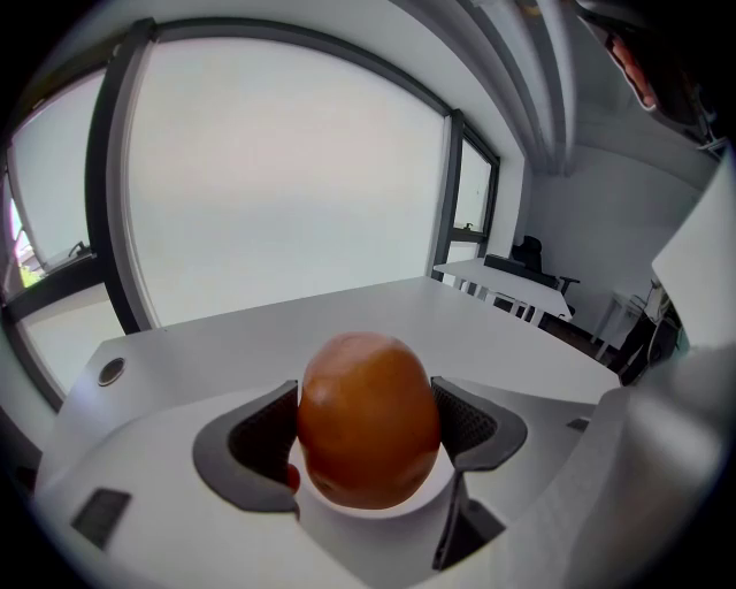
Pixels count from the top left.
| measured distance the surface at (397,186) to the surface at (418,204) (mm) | 204 |
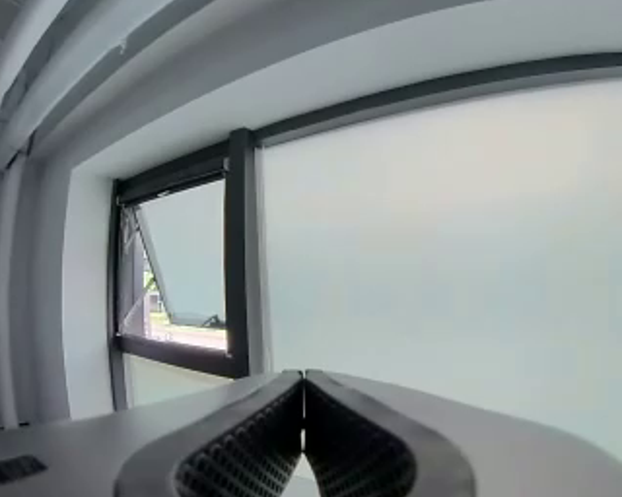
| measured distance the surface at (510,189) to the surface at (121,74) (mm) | 1406 |
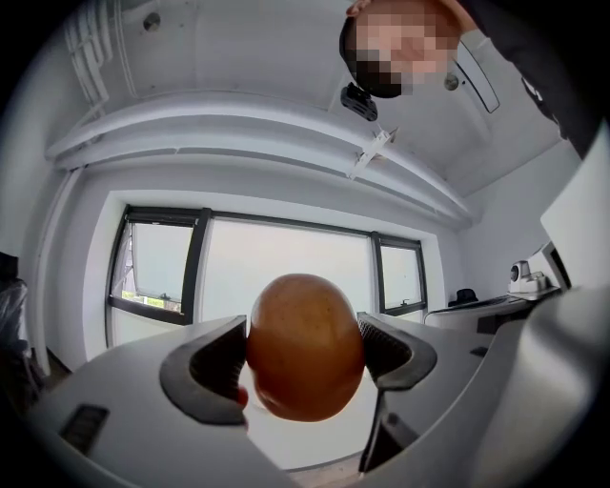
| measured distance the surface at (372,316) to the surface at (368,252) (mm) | 1517 |
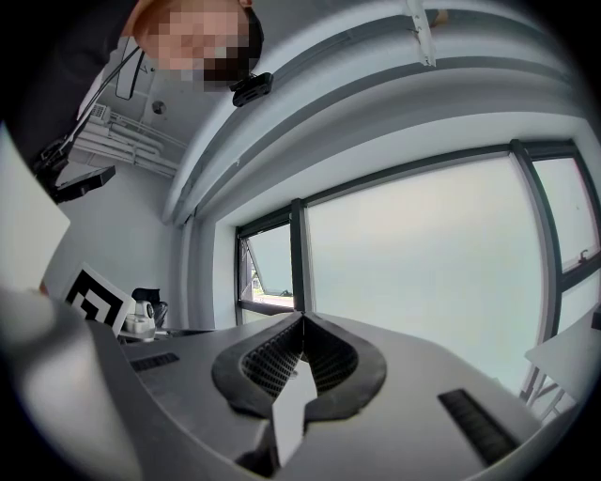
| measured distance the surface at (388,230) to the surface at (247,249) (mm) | 1414 |
